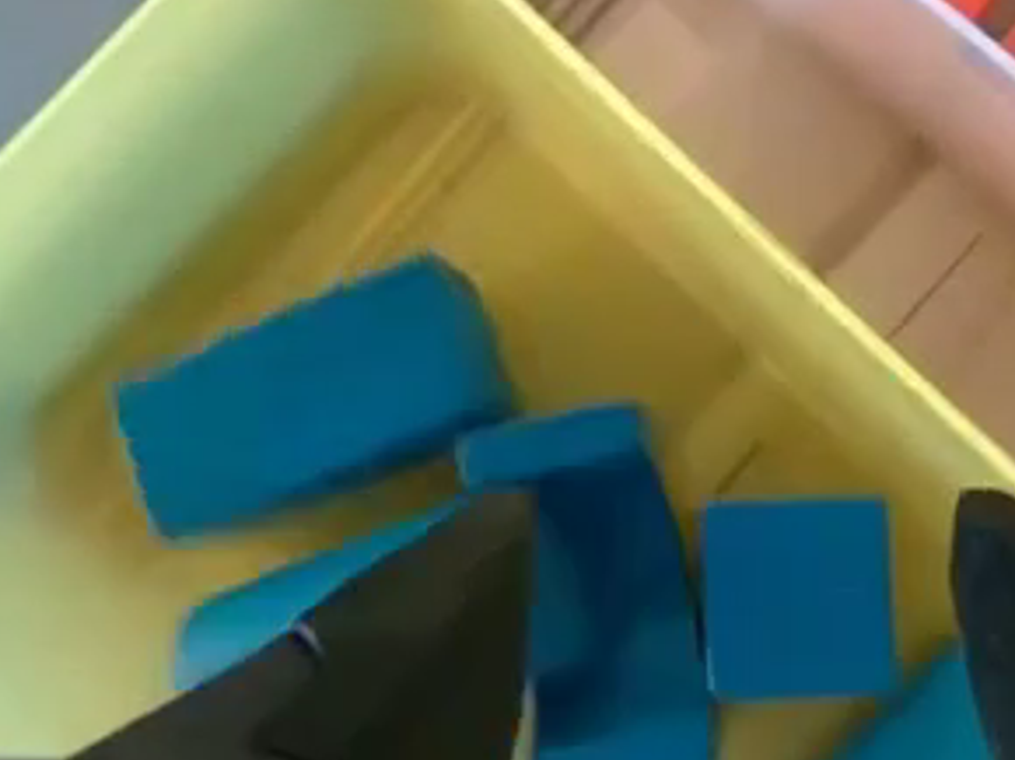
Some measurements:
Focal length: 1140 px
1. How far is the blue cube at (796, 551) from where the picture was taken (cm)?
17.7 centimetres
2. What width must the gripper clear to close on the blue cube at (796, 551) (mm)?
28 millimetres
